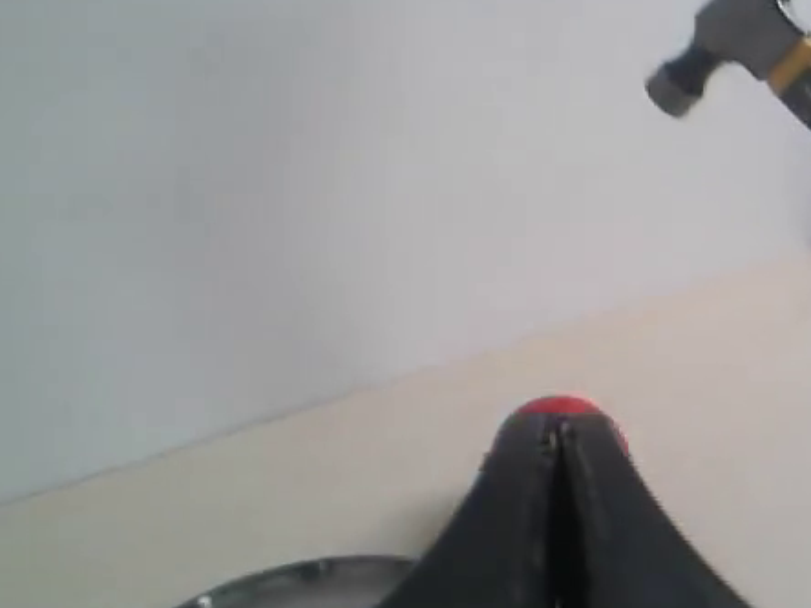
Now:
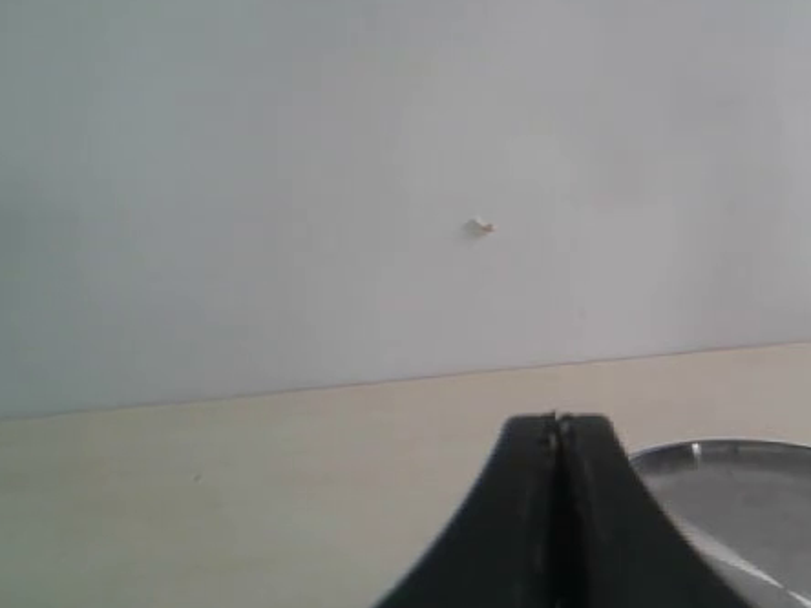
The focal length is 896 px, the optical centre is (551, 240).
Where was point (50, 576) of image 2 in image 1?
out of view
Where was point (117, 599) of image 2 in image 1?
out of view
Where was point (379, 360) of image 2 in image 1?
out of view
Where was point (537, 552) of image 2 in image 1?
on the gripper
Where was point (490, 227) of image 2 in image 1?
out of view
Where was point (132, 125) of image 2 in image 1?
out of view
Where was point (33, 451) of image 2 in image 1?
out of view
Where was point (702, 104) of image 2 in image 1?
[192, 132]
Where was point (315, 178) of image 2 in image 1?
out of view
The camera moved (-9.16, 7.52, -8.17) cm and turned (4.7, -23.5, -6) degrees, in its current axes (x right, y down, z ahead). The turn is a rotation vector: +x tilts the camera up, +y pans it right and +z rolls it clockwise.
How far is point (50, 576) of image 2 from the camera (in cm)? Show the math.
Match in image 1: out of view, so can't triangulate
Depth by eye ≈ 47.5 cm
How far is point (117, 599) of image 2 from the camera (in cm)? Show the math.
Match in image 1: out of view, so can't triangulate
Depth by eye ≈ 45.8 cm
